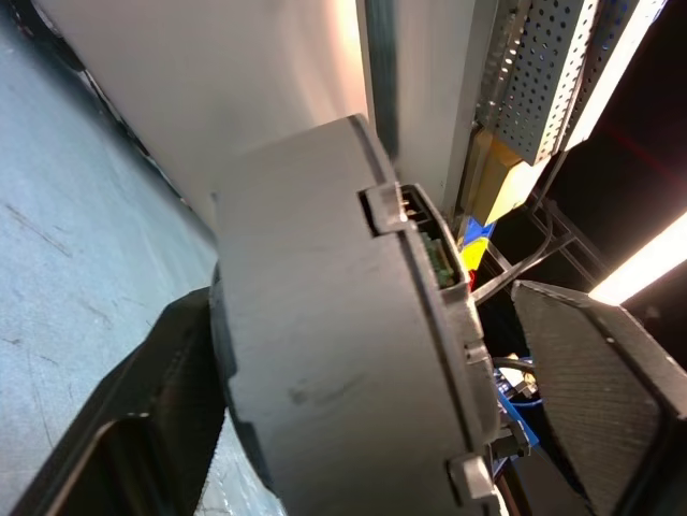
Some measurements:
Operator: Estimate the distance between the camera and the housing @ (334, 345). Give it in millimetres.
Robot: I'd say 65 mm.
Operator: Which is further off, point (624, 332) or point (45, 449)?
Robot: Point (45, 449), by depth.
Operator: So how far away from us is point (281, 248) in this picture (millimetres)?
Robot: 72 mm, roughly.
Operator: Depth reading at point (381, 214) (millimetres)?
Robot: The camera is 73 mm from point (381, 214).
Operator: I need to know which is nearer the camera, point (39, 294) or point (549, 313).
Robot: Point (549, 313), it seems.
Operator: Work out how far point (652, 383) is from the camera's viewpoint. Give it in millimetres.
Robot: 61 mm from the camera.
